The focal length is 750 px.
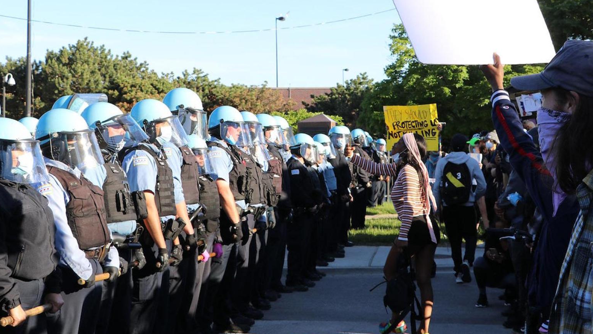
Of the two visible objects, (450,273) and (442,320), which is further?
(450,273)

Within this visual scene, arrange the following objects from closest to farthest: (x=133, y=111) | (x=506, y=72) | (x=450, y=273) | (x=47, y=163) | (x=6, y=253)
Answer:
(x=6, y=253) < (x=47, y=163) < (x=133, y=111) < (x=450, y=273) < (x=506, y=72)

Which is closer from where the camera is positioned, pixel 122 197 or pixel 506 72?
pixel 122 197

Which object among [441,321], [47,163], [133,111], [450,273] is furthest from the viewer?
[450,273]

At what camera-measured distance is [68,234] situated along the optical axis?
4.66 metres

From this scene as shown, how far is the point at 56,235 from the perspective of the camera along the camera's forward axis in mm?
4634

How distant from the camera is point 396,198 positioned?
7492 mm

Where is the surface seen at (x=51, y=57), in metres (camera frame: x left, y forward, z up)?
(14.26, 44.09, 6.40)

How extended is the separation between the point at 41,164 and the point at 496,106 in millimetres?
2828

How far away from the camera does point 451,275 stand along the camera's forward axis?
38.5 ft

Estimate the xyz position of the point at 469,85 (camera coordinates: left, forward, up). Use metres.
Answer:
(-9.04, 39.07, 4.25)

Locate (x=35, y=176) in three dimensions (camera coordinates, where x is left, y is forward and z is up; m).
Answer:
(1.57, 4.55, -0.06)

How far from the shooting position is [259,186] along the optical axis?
8.63m

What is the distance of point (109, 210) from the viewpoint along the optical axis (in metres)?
5.47

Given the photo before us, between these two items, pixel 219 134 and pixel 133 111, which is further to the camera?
pixel 219 134

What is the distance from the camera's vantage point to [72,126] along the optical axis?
17.4 ft

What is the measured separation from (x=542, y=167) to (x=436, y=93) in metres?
36.7

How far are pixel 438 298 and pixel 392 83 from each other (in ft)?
105

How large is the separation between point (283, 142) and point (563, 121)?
32.4 feet

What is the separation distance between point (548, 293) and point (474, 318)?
5467mm

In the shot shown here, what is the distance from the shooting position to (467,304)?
9.48m

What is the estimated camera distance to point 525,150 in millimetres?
3227

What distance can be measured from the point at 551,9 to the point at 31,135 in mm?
41901
